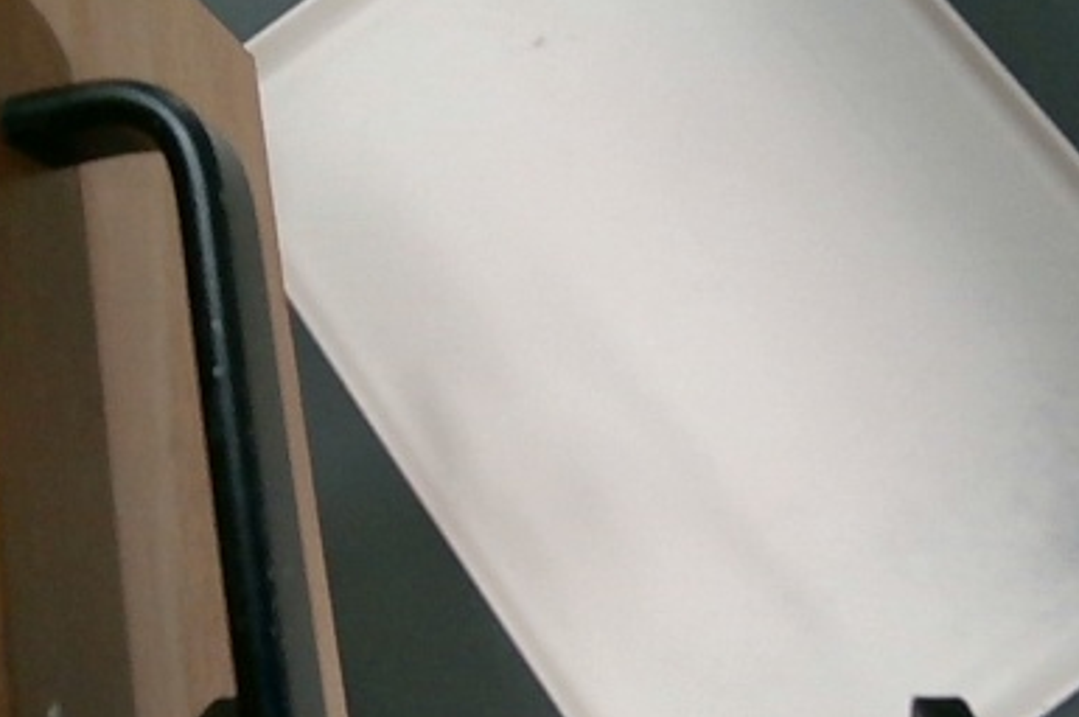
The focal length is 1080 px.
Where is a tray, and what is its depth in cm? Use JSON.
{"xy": [800, 401], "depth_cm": 39.7}
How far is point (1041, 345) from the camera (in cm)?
39.1
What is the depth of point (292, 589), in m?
0.14
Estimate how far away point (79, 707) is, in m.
0.14
